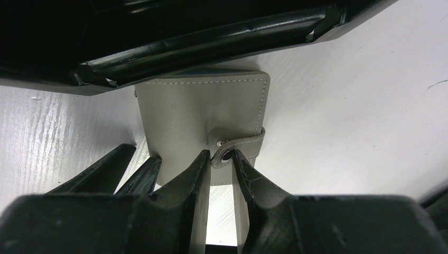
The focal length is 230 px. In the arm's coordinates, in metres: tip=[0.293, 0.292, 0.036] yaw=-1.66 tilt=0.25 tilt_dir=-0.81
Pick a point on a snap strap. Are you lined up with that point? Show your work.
Snap strap: at (240, 142)
Where the gripper would land: (219, 148)
Gap right in the image ≈ 0.015 m
Gap up in the image ≈ 0.001 m
Image right, in the arm's axes = (cos(yaw), sin(yaw)) = (cos(-1.66), sin(-1.66)) = (-0.089, -0.996)
Image up, in the arm's axes = (-sin(yaw), cos(yaw)) = (0.996, -0.089)
Move = gap right * image right + gap up * image up = 0.015 * (-0.089, -0.996) + 0.001 * (0.996, -0.089) = (0.000, -0.015) m
Target = tip + move = (0.293, 0.292) + (0.000, -0.015) = (0.293, 0.277) m
Length of the move = sqrt(0.000^2 + (-0.015)^2) = 0.015 m
Lined up (within 0.02 m)? 0.015 < 0.02, so yes
